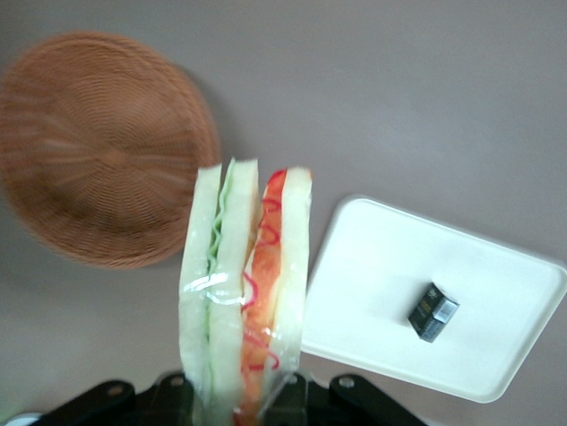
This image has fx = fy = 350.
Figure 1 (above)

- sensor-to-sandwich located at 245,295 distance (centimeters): 12
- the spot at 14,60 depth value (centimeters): 46
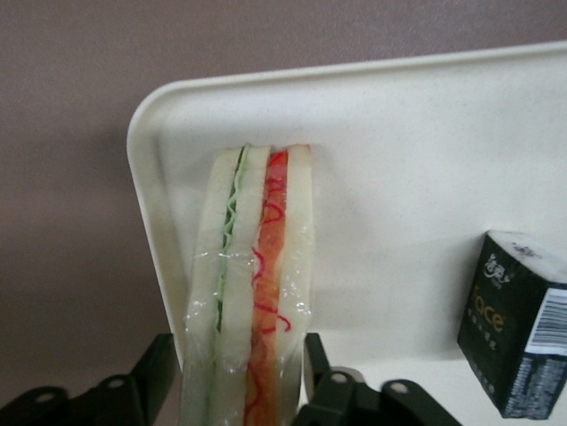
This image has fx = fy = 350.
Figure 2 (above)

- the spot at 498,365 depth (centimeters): 16
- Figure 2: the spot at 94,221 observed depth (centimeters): 20
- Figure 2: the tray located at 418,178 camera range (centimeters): 18
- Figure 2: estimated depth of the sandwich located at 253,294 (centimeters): 13
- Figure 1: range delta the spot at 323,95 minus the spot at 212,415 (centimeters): 36
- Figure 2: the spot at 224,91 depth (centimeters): 17
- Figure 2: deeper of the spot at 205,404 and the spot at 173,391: spot at 173,391
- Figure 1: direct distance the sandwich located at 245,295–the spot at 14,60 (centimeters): 54
